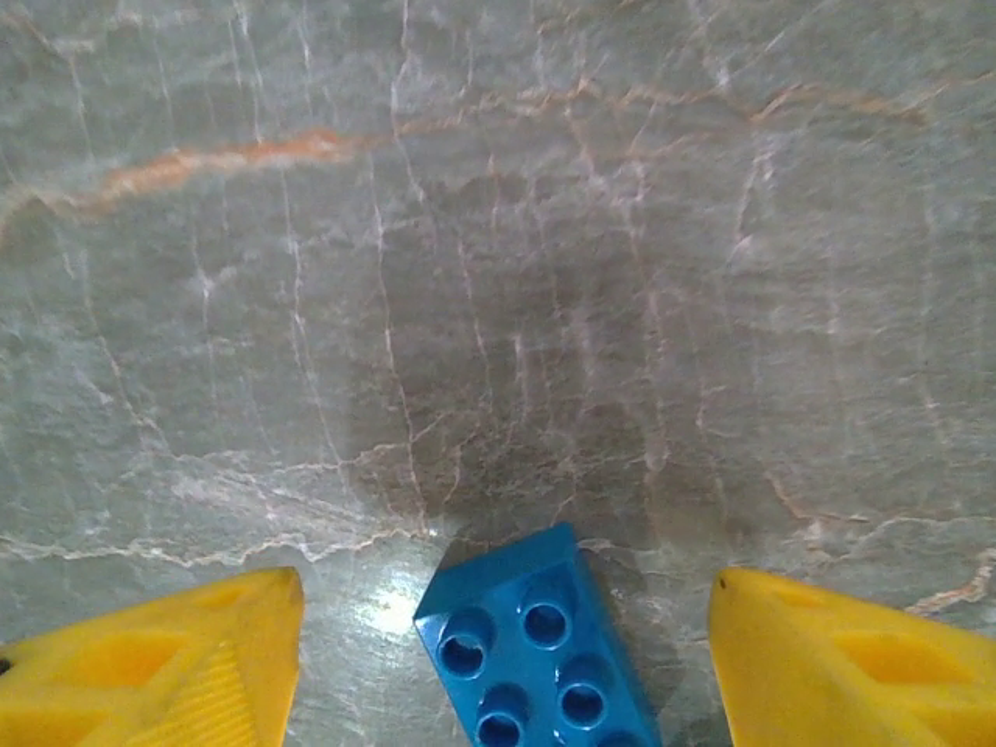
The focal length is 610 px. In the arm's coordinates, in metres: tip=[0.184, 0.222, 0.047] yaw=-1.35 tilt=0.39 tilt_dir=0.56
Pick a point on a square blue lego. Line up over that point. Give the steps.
Square blue lego: pixel (514, 623)
Where the gripper would land: (522, 540)
Error right in the image: about -0.001 m
Error up in the image: about -0.012 m
Image right, in the arm's axes = (cos(yaw), sin(yaw)) = (cos(-1.35), sin(-1.35)) = (0.219, -0.976)
Image up, in the arm's axes = (-sin(yaw), cos(yaw)) = (0.976, 0.219)
Move = error right * image right + error up * image up = -0.001 * (0.219, -0.976) + (-0.012) * (0.976, 0.219) = (-0.012, -0.002) m
Goal = tip + move = (0.184, 0.222) + (-0.012, -0.002) = (0.172, 0.220) m
Length of the move = sqrt((-0.012)^2 + (-0.002)^2) = 0.012 m
Lined up before the move (within 0.02 m)? 0.012 < 0.02, so yes
